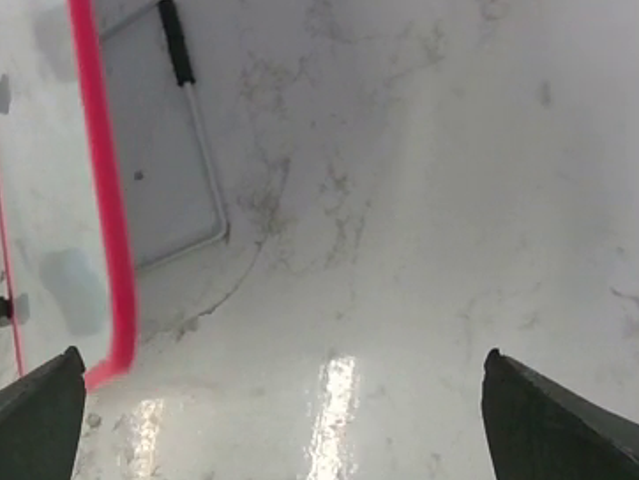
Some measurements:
- d_depth(the point at (x=353, y=422), the point at (x=581, y=477)): 23.4 cm
- sensor-to-point at (x=585, y=339) distance: 28.7 cm
- the point at (x=514, y=163) depth estimate: 30.6 cm
